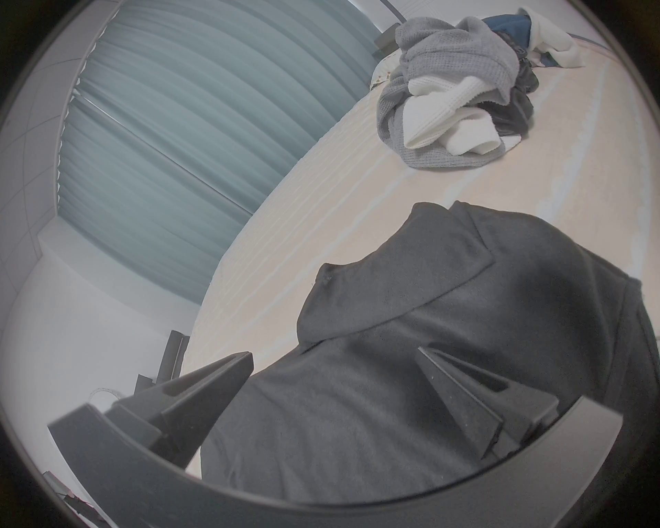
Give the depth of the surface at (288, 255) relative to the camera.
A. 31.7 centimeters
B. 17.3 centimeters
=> A
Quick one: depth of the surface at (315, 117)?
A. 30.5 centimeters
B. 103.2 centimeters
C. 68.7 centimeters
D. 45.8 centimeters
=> B
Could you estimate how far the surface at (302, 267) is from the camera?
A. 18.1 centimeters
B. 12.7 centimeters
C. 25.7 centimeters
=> C
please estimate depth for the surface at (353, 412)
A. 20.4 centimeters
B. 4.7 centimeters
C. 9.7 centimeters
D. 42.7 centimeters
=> C
